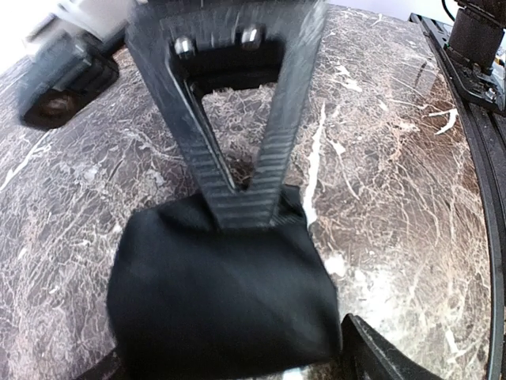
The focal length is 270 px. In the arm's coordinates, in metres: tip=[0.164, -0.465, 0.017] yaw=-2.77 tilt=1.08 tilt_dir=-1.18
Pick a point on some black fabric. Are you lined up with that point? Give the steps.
Black fabric: at (225, 316)
Going straight down, the gripper lands at: (252, 334)
Offset right in the picture ≈ -0.007 m
Offset up in the picture ≈ 0.003 m
Picture right, in the arm's axes = (cos(yaw), sin(yaw)) = (cos(-2.77), sin(-2.77)) = (-0.932, -0.363)
Picture up, in the arm's axes = (-sin(yaw), cos(yaw)) = (0.363, -0.932)
Move = offset right × picture right + offset up × picture up = -0.007 × (-0.932, -0.363) + 0.003 × (0.363, -0.932) = (0.008, 0.000) m
Goal = tip + move = (0.164, -0.465) + (0.008, 0.000) = (0.172, -0.465) m
Length of the move = √(0.008² + 0.000²) = 0.008 m
Lined up (within 0.02 m)? 0.008 < 0.02, so yes
